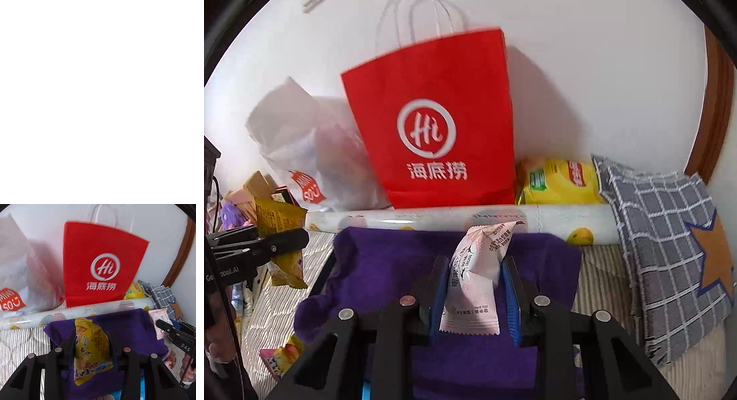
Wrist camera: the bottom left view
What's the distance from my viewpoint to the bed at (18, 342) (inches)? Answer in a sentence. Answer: The z-distance from the camera to the bed at (18, 342) is 7.0 in.
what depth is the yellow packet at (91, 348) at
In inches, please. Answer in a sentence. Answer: From the viewpoint of this photo, the yellow packet at (91, 348) is 3.1 in away.
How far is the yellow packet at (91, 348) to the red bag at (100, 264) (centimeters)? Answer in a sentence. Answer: The yellow packet at (91, 348) and the red bag at (100, 264) are 21.2 cm apart.
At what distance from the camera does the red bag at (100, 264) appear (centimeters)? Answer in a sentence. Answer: The z-distance from the camera to the red bag at (100, 264) is 23.4 cm.
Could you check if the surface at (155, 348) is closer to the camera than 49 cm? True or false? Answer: true
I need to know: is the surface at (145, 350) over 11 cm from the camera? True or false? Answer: true
